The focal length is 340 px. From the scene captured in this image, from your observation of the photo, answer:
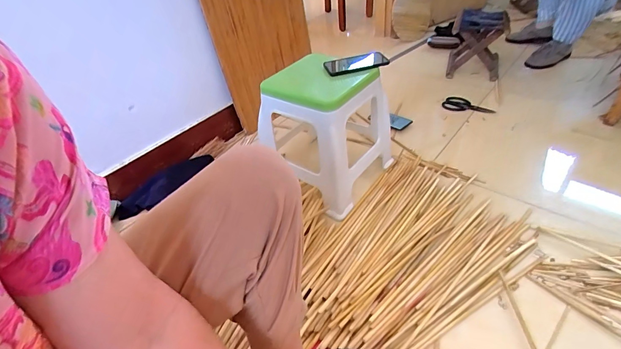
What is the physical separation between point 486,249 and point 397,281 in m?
0.235

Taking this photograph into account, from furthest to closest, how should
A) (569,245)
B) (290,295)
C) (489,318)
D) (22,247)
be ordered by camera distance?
(569,245) > (489,318) > (290,295) > (22,247)

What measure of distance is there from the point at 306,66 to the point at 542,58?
1190 mm

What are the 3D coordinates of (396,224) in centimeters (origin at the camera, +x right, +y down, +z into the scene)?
(22.0, 12.9, 86.5)

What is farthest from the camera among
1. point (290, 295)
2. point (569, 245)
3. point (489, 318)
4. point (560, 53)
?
point (560, 53)

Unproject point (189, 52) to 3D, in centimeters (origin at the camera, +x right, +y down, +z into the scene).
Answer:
(-40.5, -40.6, 111.9)

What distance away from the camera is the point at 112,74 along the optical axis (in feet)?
3.880

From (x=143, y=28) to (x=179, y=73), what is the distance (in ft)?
0.658

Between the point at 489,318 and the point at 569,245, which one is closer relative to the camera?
the point at 489,318

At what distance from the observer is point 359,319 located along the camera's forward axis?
682 mm

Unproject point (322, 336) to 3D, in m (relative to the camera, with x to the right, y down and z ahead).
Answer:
(0.025, 0.326, 0.674)

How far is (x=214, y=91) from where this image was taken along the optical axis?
1.167 meters

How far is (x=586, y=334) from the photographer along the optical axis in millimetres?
639

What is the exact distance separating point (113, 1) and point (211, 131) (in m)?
0.532

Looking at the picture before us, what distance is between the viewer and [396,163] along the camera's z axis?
109.3 cm

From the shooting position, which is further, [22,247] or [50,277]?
[50,277]

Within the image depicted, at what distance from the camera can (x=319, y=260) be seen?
2.643 ft

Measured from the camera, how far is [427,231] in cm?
84.6

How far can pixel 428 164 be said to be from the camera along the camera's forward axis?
105.5 centimetres

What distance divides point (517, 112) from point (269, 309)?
1.269m

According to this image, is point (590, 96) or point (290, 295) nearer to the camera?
point (290, 295)

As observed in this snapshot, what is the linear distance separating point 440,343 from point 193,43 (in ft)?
3.589

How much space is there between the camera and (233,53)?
1.208 metres
